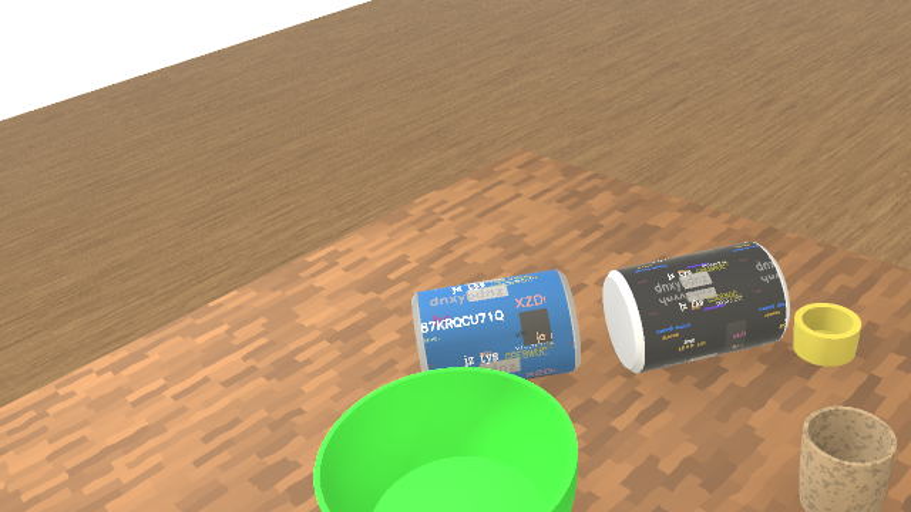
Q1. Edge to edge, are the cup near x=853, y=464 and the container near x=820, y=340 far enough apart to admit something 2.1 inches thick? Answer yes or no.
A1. yes

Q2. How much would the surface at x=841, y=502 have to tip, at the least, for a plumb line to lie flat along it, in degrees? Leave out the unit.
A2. 2

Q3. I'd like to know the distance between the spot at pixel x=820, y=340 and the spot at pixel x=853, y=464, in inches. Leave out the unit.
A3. 5.8

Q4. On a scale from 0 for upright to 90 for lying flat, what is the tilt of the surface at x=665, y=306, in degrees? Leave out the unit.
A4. 44

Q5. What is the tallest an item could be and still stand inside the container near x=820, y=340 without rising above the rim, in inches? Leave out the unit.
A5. 0.8

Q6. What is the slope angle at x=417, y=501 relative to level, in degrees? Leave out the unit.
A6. 0

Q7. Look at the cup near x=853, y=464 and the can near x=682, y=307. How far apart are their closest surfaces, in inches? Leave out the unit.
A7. 3.8

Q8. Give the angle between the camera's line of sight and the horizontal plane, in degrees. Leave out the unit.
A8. 30

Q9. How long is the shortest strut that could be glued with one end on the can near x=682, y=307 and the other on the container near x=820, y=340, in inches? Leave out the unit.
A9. 0.3

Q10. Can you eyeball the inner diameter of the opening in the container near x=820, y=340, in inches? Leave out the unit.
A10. 1.3

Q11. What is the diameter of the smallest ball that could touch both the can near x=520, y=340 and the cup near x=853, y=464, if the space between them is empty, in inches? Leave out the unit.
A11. 6.0

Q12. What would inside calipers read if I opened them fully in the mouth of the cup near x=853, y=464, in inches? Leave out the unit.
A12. 1.6

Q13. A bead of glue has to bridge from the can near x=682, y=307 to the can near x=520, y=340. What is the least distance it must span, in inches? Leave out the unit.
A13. 1.1

